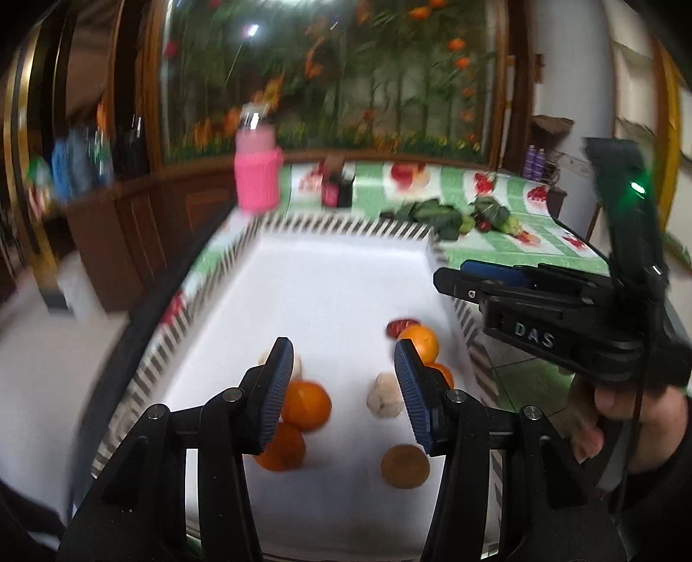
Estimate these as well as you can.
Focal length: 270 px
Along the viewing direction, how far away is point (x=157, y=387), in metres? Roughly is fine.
That's 0.13 m.

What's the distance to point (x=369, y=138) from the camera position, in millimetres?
Maybe 1089 mm.

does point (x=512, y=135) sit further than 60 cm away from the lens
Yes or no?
yes

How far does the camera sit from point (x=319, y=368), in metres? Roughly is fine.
Somewhere near 0.18 m.

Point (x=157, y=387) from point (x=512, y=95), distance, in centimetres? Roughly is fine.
180 cm

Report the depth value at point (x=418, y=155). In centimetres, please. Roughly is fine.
It's roughly 115 cm from the lens.

